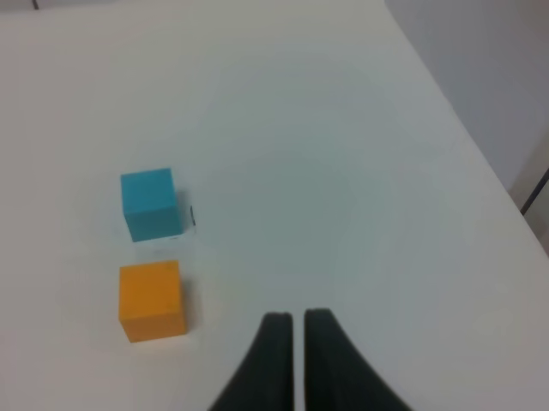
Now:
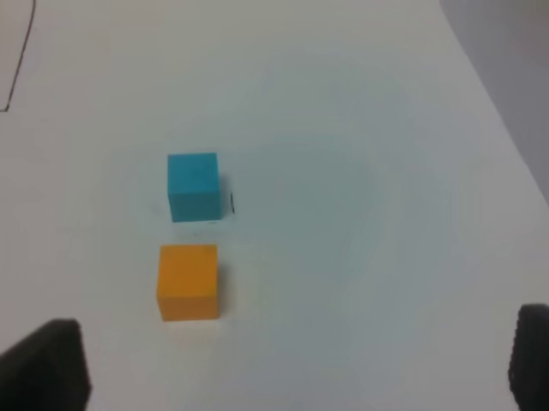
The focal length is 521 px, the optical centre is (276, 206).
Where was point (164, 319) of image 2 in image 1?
[130, 341]
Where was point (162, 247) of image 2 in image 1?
[122, 269]
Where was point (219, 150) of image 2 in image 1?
[175, 164]
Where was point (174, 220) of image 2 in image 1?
[134, 240]
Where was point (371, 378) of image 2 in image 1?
hidden
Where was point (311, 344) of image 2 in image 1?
hidden
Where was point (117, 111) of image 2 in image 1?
[67, 136]
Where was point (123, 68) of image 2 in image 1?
[71, 92]
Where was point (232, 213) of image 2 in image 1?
[193, 226]
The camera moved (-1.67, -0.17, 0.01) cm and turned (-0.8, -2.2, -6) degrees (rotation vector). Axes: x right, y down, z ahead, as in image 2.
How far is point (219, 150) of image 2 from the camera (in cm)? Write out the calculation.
In image 1: (175, 164)
Lens distortion: small
Without the rotation = (175, 164) rotated by (0.8, 2.2, 6) degrees = (201, 148)
Disparity in x = 201 - 219 = -18 px
Pixels from centre = 201 - 276 = -75 px
Depth = (focal length · move right - pixels from centre · move ahead) / disparity = (521 · (-1.67) - (-75) · 0.01) / (-18) = (-870.07 - (-0.75)) / (-18) = -869.32 / (-18) = 48.3 cm
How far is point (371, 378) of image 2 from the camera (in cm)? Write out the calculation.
In image 1: hidden, so can't triangulate
Depth ≈ 36.1 cm
